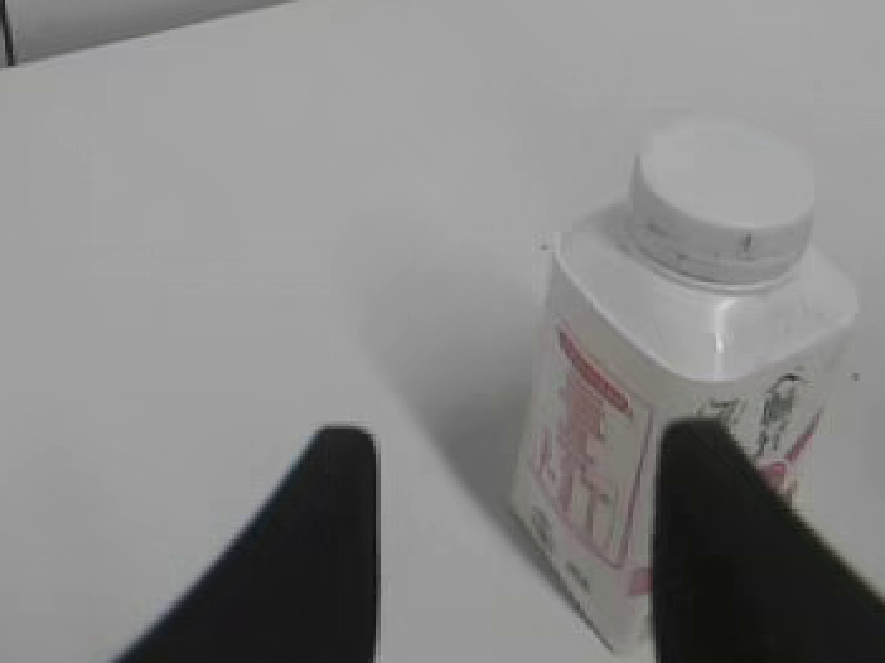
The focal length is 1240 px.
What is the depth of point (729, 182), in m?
0.263
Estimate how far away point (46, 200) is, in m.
0.425
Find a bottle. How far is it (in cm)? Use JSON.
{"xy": [697, 303], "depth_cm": 26.2}
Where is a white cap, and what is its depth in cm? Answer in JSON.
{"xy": [724, 192], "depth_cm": 26.1}
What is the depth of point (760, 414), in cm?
27.0
